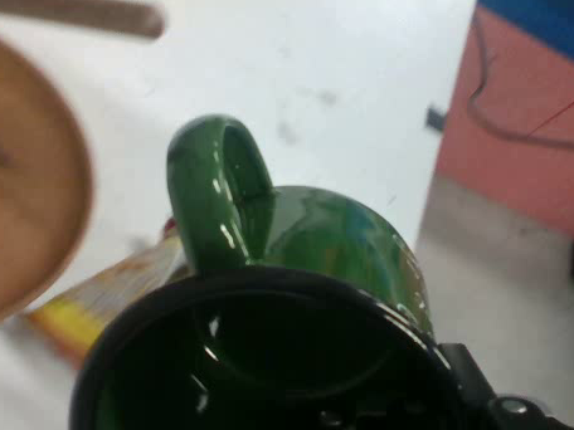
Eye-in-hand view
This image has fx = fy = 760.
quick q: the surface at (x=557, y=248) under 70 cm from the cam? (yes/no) no
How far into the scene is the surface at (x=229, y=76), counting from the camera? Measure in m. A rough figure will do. 0.42 m
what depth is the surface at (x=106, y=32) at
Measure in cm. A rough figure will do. 19 cm
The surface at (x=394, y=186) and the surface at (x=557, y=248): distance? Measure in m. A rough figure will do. 0.93 m
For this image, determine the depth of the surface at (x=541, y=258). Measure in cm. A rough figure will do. 126 cm
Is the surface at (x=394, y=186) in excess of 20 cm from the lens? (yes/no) yes
